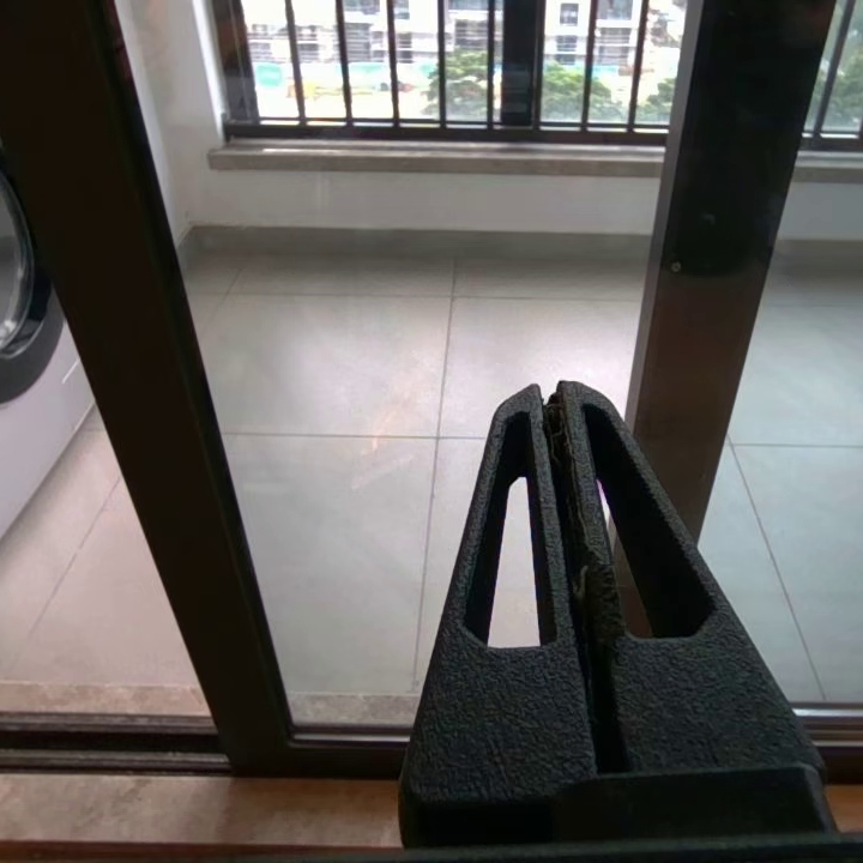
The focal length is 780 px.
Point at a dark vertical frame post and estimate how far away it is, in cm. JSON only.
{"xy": [755, 40], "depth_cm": 48.3}
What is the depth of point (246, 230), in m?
0.56
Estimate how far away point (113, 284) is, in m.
0.57
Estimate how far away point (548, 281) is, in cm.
58.7
